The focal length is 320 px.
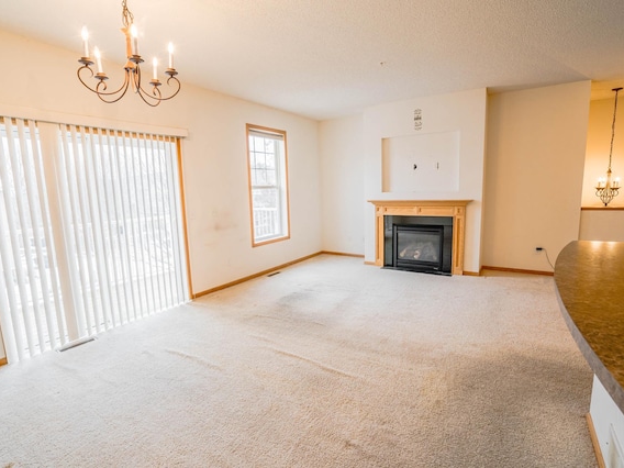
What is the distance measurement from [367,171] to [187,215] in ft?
9.71

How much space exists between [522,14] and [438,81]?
1.54 metres

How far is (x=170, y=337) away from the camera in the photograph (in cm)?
291

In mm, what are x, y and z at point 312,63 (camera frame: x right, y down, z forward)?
(6, -1760, 3248)

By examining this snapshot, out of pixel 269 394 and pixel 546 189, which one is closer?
pixel 269 394

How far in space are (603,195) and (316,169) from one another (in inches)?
184

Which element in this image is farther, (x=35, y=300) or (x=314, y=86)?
(x=314, y=86)

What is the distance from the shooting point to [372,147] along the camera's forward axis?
5151 mm

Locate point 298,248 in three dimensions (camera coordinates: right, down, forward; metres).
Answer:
(-0.25, 0.27, 5.79)

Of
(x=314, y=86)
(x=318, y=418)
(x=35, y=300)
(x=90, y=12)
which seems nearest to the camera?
(x=318, y=418)

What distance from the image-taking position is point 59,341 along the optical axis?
2803mm

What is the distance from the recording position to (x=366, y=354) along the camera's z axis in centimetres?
251

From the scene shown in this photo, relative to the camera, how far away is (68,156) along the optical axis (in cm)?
274

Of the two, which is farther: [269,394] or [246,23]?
[246,23]

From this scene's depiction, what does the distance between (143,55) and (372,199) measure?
145 inches

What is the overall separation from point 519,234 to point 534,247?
0.27 metres

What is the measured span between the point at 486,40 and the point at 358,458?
3371 mm

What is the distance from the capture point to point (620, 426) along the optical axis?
1.24m

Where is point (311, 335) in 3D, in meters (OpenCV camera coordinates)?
(0.00, 0.92, 2.87)

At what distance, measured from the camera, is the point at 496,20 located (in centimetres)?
249

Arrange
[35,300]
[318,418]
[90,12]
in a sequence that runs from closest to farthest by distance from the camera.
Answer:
[318,418], [90,12], [35,300]

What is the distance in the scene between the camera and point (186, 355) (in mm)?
2583

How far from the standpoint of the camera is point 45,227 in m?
2.64
